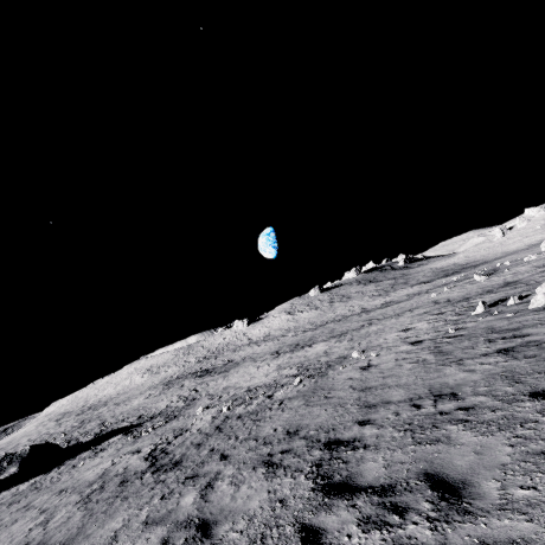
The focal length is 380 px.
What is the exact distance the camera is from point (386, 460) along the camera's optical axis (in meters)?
6.46

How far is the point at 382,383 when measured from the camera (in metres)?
12.0

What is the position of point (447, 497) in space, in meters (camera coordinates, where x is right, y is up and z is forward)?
(2.22, -2.87, 4.79)

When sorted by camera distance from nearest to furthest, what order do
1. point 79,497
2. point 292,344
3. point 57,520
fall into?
1. point 57,520
2. point 79,497
3. point 292,344

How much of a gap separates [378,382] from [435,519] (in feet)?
26.4

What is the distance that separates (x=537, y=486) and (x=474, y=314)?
15519mm

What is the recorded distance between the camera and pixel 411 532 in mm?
4360

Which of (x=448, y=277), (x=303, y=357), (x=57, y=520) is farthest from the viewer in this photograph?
(x=448, y=277)

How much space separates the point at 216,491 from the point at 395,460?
4.00 meters

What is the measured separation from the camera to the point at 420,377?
1096cm

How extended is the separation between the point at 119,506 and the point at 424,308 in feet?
84.8

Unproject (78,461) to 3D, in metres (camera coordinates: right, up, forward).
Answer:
(-11.49, -11.30, 22.03)

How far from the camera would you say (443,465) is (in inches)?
221

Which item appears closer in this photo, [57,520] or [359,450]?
[359,450]

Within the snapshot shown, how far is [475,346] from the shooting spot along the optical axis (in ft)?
39.6

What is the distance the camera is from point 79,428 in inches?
1605

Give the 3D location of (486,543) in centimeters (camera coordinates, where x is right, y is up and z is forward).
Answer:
(215, -274, 378)

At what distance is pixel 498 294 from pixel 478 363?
1414 centimetres

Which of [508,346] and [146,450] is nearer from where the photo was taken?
[508,346]

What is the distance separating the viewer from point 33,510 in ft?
42.8

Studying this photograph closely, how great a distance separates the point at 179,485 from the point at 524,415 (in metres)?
7.86

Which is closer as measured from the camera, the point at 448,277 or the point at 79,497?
the point at 79,497

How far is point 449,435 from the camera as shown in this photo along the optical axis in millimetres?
6514
